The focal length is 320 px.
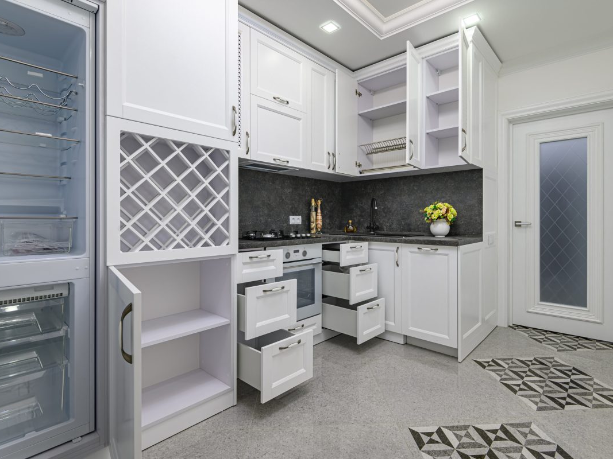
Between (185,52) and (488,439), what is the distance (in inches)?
94.3

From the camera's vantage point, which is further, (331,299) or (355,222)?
(355,222)

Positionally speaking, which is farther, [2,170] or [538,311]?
[538,311]

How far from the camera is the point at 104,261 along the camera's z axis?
139 centimetres

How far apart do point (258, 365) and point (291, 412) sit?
0.33m

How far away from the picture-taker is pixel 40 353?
143cm

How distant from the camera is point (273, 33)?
96.1 inches

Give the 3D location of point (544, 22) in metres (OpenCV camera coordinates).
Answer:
(1.82, -1.58, 2.35)

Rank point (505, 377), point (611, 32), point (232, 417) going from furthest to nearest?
point (611, 32), point (505, 377), point (232, 417)

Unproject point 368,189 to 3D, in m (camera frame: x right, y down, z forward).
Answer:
(0.70, -0.45, 3.51)

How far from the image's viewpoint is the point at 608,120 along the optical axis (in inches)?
101

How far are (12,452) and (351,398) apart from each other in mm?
1503

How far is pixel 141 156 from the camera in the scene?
1738 mm

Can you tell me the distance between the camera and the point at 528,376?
2.05m

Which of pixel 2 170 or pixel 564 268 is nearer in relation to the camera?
pixel 2 170

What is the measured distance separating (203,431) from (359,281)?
140 cm

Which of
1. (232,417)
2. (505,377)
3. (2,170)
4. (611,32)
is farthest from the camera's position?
(611,32)

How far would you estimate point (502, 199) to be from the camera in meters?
2.97

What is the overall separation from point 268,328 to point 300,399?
453 millimetres

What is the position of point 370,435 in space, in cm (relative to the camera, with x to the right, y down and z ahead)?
(31, 101, 154)

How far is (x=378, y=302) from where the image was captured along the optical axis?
8.36 feet

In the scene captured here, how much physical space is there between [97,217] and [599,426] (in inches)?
102

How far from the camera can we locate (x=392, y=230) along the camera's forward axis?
10.9 feet
